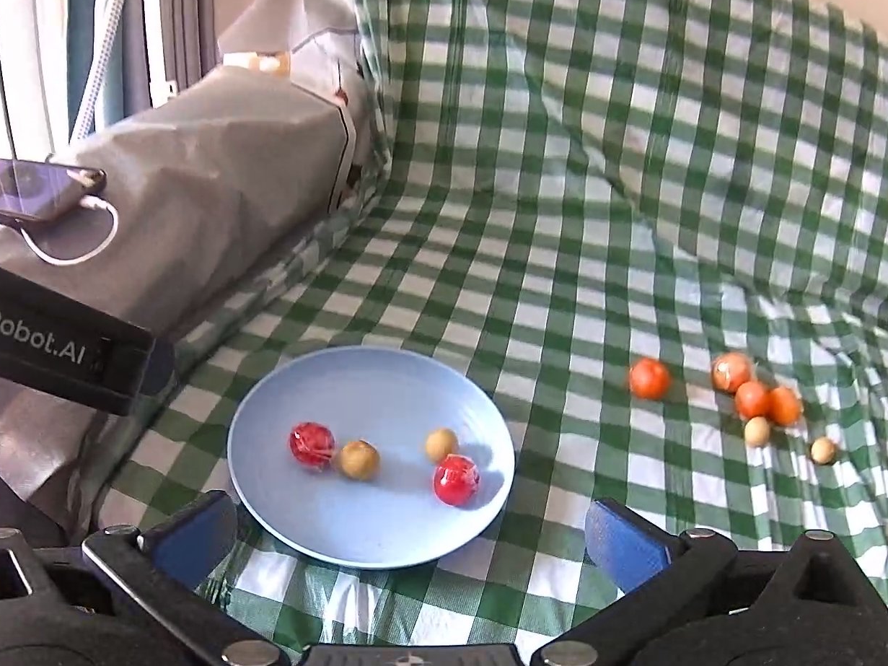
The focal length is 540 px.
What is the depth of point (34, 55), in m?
0.752
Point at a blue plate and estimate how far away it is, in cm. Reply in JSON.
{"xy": [379, 397], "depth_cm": 41.7}
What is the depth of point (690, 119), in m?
0.569
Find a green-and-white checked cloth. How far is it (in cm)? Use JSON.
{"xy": [643, 149], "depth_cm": 60.8}
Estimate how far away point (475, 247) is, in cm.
61.7
